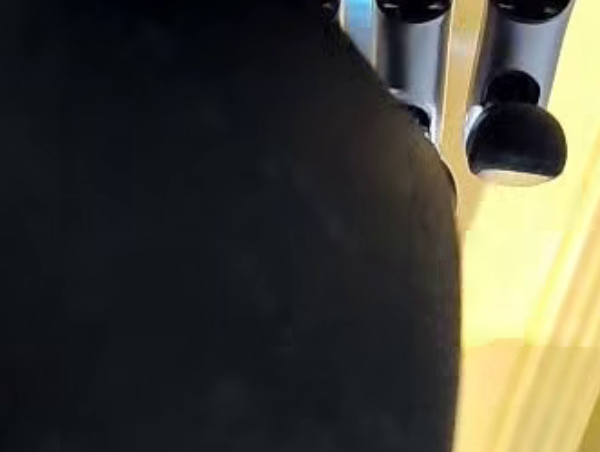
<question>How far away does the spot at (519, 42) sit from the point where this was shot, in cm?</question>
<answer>The spot at (519, 42) sits about 11.6 cm away.</answer>
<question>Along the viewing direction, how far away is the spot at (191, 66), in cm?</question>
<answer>Close to 4.9 cm.</answer>
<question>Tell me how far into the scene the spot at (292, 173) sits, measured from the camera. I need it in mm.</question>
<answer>I'd estimate 52 mm.</answer>
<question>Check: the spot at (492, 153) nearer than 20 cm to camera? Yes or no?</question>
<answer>Yes</answer>
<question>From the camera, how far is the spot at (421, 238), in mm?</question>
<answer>Approximately 60 mm.</answer>
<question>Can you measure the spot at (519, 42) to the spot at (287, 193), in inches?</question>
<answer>My estimate is 3.4 in.</answer>
